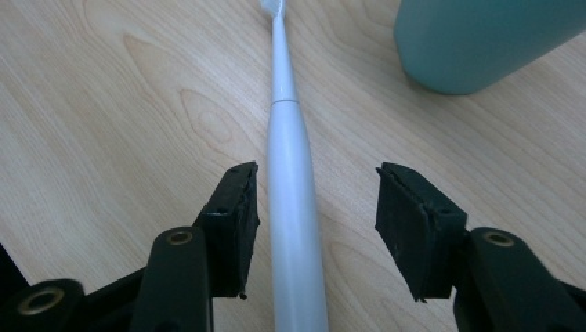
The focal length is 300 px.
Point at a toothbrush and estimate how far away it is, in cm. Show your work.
Position in the image: (290, 208)
Edges: (268, 168), (311, 164)
Apparent size = sqrt((311 - 268)**2 + (168 - 164)**2) = 43 px
Actual size ~ 2.2 cm
Depth = focal length * actual size / apparent size = 300 * 2.2 / 43 = 15.3 cm
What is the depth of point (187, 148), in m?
0.176
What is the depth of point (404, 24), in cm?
16.5
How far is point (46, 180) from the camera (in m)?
0.173
